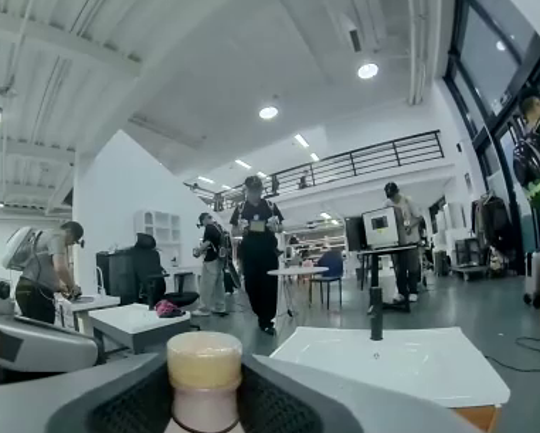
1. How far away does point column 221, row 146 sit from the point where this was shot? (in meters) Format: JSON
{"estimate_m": 7.75}
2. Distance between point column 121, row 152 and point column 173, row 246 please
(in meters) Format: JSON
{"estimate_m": 2.07}
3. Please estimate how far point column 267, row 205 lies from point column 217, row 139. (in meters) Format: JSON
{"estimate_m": 6.25}
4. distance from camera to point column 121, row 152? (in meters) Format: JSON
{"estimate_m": 3.25}
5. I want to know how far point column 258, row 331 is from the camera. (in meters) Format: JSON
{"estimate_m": 2.08}
